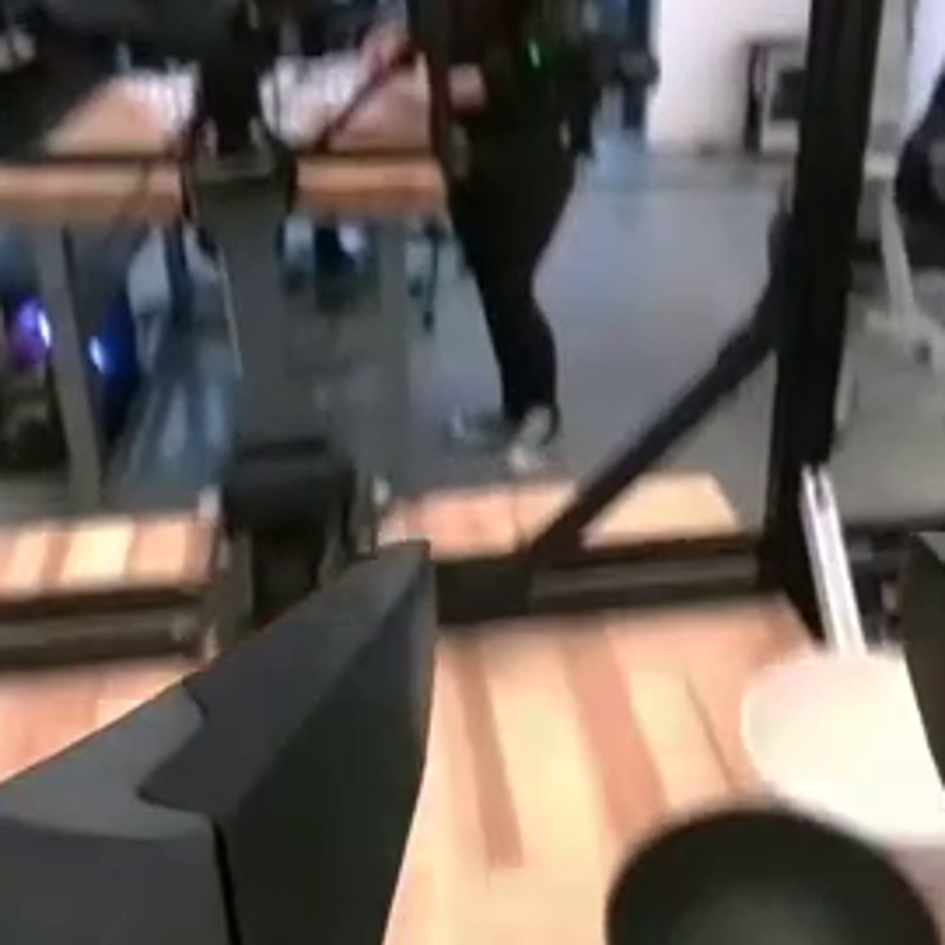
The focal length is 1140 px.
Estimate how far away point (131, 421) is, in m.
2.47
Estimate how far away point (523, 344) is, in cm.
251.4
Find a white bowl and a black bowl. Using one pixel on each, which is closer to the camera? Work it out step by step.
White bowl: pixel (831, 712), depth ~ 64.2 cm
Black bowl: pixel (768, 915), depth ~ 53.5 cm
Compare the depths: 53.5 < 64.2
Closer to the camera: black bowl
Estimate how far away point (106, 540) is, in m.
0.88
